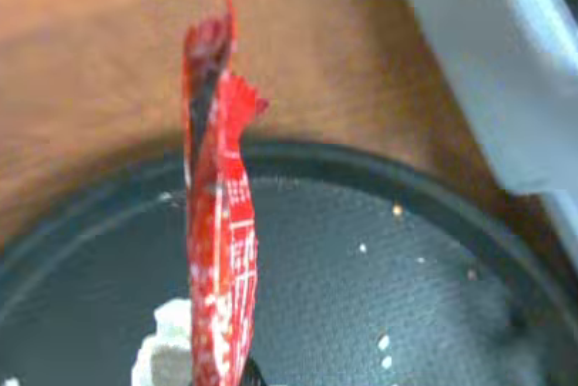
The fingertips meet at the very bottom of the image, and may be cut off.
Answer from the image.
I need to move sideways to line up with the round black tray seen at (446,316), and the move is 110 millimetres to the right.
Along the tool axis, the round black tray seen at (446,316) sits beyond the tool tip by 120 millimetres.
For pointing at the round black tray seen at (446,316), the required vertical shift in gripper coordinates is down.
